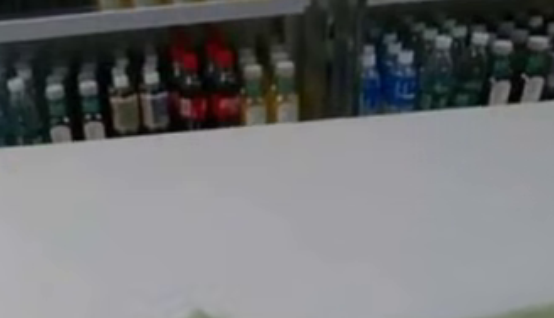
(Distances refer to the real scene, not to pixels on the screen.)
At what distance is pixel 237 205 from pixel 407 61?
3.444ft

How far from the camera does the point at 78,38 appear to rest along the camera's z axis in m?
1.346

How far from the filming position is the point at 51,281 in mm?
266

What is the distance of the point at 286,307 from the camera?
0.845 ft

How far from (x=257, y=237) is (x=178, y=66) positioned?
97.0 centimetres

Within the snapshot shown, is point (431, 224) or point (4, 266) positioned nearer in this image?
point (4, 266)

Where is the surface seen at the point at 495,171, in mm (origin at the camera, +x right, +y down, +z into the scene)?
(133, 9, 369)

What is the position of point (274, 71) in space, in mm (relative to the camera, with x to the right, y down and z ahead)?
(-11, -188, 1262)

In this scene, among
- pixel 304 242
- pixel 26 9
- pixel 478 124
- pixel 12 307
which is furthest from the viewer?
pixel 26 9

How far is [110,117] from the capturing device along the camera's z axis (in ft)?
4.024

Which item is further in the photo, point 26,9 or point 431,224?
point 26,9

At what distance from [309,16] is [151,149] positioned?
2.865 ft

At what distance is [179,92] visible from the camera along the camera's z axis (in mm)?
1215

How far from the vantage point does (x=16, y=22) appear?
1049 millimetres

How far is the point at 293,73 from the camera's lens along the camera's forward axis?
125.7 centimetres

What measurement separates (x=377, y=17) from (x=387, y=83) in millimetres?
242

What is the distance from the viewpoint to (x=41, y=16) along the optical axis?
1.070 metres

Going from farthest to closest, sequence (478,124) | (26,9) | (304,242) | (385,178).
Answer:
(26,9) > (478,124) > (385,178) > (304,242)

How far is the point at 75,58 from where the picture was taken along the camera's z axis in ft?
4.329

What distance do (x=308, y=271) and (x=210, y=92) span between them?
0.984 metres

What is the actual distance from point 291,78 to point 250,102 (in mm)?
101

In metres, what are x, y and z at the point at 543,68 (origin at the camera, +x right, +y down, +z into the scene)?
(0.584, -0.195, 1.372)

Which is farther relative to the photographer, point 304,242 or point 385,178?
point 385,178
